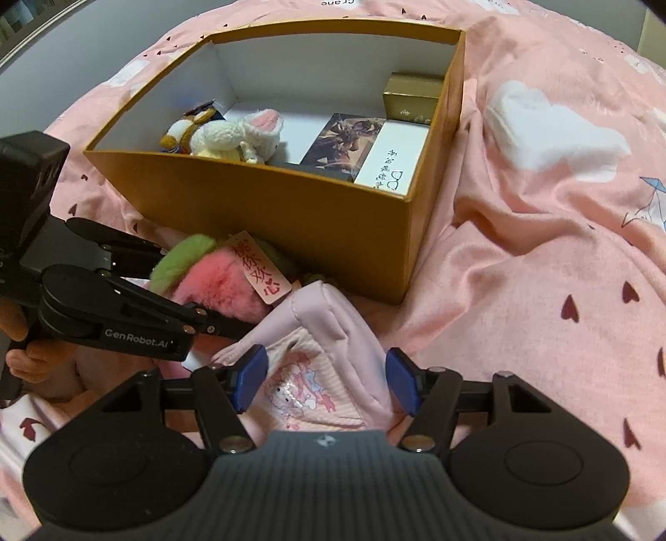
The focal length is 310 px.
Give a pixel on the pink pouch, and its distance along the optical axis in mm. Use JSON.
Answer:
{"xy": [325, 358], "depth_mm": 139}

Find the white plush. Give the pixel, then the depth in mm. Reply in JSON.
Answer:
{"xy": [239, 137], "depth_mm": 231}

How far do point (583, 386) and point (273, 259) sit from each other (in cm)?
18.8

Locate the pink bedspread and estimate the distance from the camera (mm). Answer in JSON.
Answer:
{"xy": [541, 258], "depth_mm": 146}

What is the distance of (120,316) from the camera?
123mm

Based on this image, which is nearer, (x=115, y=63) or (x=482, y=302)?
(x=482, y=302)

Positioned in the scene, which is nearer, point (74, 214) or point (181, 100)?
point (74, 214)

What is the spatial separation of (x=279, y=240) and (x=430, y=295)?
103 millimetres

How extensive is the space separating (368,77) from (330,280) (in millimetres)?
222

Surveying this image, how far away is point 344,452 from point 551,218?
0.586ft

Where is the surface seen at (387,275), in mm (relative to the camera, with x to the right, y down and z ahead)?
(35, -2, 179)

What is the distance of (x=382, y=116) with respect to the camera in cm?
29.7

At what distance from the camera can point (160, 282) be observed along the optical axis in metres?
0.194

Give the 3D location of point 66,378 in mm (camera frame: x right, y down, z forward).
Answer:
(-228, 87, 192)

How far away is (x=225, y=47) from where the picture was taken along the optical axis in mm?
289

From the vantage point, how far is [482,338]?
0.427 ft

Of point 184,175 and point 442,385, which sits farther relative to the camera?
point 184,175

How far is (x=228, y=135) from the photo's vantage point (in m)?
0.226

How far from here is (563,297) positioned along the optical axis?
0.115 m

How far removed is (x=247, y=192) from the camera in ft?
0.529
